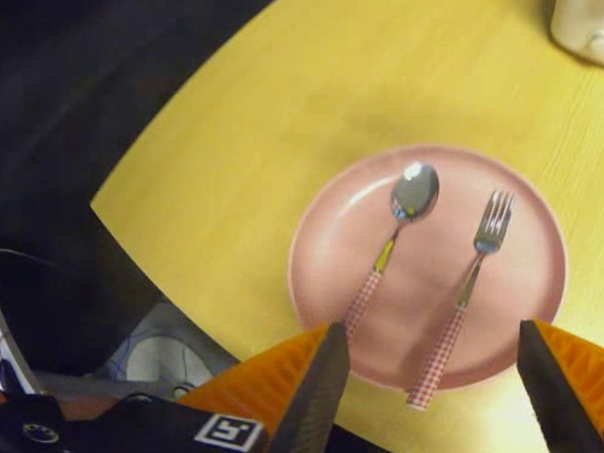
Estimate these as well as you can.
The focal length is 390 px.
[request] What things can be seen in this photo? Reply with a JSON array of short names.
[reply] ["plate", "spoon", "fork", "table", "gripper fingers", "white object at the top right corner"]
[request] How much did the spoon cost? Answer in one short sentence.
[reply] I can't tell the spoon's price from the photo.
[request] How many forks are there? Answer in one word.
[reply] One
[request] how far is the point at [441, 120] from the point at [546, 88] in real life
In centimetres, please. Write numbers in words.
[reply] twelve centimetres
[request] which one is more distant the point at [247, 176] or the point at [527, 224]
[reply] the point at [247, 176]
